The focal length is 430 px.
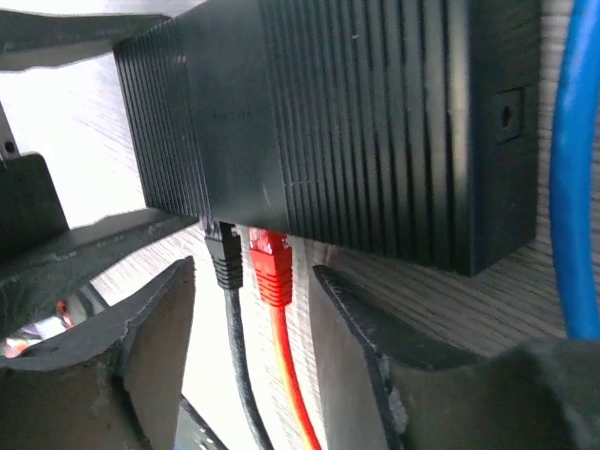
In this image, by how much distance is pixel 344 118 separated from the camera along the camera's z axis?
3.66 inches

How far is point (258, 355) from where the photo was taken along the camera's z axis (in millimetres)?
201

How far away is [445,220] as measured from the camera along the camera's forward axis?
0.084 metres

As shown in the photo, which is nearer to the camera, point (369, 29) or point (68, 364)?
point (68, 364)

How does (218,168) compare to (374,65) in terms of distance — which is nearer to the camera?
(374,65)

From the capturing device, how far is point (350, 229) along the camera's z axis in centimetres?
10.3

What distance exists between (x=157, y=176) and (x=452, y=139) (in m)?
0.118

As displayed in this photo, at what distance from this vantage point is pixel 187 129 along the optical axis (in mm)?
138

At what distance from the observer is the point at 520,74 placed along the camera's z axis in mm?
82

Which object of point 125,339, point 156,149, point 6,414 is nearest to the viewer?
point 6,414

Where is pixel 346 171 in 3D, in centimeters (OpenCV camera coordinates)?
(1.0, -1.2, 9.7)

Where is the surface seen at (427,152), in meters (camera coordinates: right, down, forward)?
(0.023, -0.014, 0.083)

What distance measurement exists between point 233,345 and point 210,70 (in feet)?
0.377

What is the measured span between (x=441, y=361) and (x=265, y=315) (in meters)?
0.125

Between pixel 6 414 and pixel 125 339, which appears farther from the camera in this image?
pixel 125 339

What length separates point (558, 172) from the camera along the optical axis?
8.6cm

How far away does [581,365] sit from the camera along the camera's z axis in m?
0.035

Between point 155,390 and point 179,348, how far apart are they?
0.090ft

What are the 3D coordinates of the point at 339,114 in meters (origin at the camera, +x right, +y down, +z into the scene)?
(0.008, -0.024, 0.094)

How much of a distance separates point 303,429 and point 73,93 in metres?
0.259

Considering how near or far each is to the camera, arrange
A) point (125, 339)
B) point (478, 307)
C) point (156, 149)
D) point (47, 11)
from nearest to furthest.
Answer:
point (125, 339) → point (478, 307) → point (156, 149) → point (47, 11)

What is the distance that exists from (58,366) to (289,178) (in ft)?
0.234

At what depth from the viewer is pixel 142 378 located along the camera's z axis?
0.084m
